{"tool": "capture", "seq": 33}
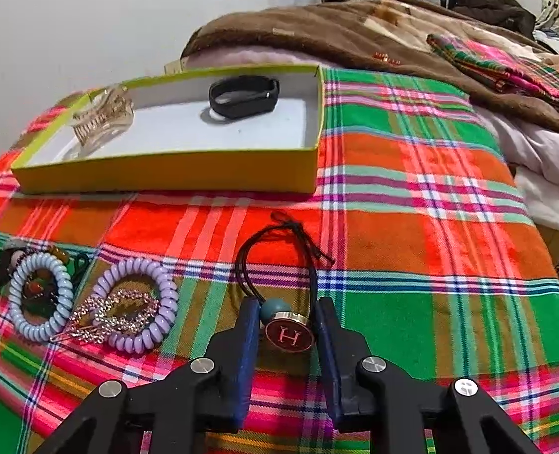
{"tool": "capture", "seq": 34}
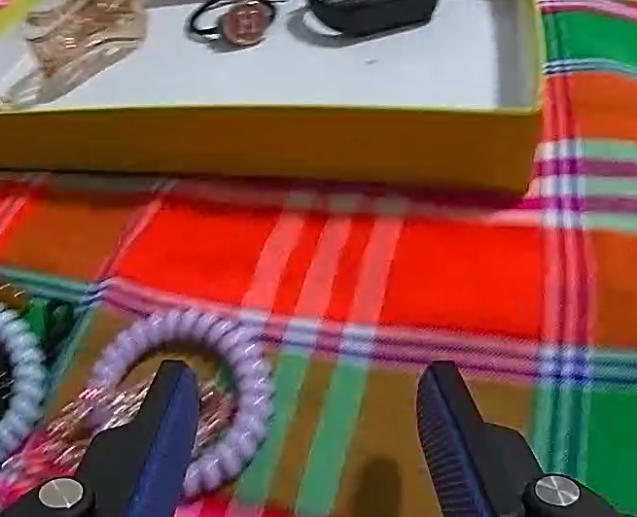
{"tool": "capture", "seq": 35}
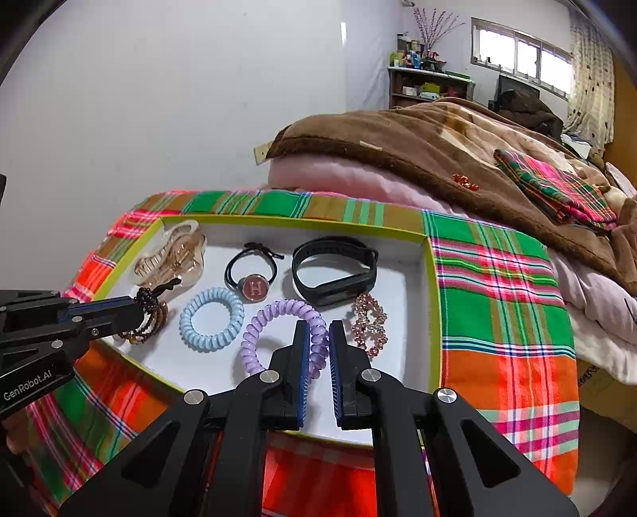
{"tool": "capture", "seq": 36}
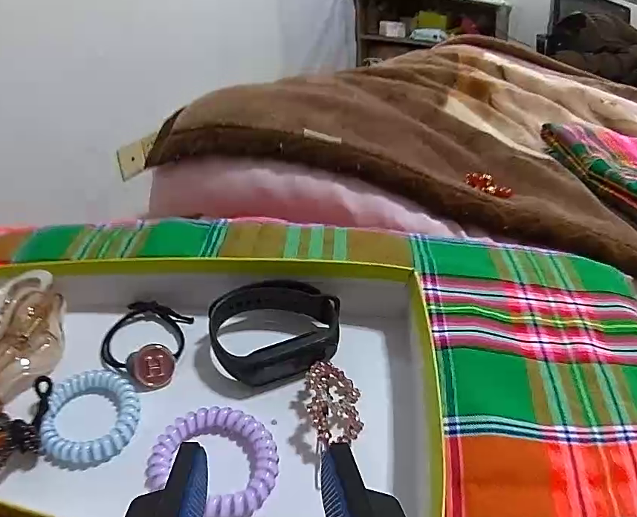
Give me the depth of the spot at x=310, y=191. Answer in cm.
43.1 cm.
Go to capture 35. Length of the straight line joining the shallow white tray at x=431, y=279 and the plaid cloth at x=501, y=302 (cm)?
8.0 cm.
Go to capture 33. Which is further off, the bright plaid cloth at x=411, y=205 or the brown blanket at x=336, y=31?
The brown blanket.
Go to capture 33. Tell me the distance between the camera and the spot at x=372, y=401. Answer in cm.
6.8 cm.
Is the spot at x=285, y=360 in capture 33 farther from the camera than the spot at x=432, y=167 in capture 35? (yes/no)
No.
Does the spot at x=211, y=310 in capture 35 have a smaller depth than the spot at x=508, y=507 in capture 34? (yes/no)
No.
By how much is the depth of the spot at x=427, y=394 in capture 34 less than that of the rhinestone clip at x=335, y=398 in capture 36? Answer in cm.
8.5 cm.
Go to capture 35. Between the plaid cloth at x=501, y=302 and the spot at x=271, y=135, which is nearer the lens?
The plaid cloth at x=501, y=302.
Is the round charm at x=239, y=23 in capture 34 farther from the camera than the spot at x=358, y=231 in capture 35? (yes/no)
Yes.
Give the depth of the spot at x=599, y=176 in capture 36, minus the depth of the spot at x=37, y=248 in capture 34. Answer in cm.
32.0 cm.
